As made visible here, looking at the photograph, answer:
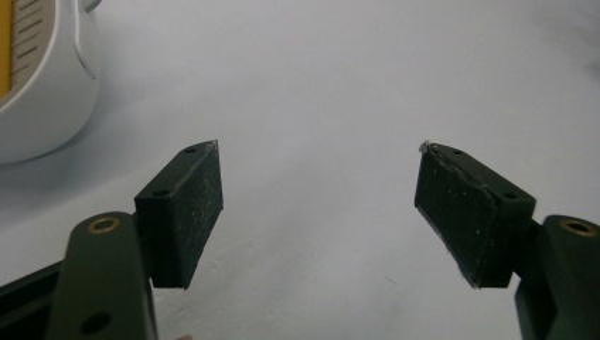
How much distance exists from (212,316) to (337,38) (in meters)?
0.211

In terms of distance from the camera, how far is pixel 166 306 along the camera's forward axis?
13.6 cm

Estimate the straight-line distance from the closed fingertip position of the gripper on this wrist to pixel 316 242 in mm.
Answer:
70

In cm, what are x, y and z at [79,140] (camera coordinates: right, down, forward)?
(-11.9, -1.6, 16.4)

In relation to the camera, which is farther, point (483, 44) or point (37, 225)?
point (483, 44)

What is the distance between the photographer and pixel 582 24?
0.341 m

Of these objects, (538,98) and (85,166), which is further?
(538,98)

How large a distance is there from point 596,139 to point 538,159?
72mm

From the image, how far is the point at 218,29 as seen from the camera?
8.75 inches

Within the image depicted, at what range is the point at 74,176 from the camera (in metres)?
0.155

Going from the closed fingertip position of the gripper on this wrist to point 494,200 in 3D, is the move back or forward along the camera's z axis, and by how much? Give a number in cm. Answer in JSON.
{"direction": "back", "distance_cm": 3.4}

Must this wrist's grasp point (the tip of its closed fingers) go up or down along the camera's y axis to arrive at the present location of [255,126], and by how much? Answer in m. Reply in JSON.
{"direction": "up", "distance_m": 0.022}

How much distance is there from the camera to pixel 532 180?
8.50 inches

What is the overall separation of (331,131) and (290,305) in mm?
107

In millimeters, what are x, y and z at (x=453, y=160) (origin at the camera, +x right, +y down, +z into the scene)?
(46, -3, 93)

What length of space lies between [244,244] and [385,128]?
122mm

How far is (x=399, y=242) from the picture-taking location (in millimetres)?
172

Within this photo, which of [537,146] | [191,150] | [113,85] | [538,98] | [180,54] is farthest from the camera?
[538,98]

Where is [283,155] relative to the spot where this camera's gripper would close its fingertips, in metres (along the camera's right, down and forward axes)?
(-0.015, -0.004, 0.076)

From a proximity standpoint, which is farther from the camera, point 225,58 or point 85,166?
point 225,58

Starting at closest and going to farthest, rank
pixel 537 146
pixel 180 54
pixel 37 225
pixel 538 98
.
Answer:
pixel 37 225, pixel 180 54, pixel 537 146, pixel 538 98

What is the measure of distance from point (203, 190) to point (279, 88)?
0.130m

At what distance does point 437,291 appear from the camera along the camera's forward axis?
0.163m

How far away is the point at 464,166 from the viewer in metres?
0.089

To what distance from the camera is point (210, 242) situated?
15.2 centimetres

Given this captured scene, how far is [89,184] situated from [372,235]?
151mm

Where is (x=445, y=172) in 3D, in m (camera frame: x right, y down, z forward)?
(0.044, 0.001, 0.094)
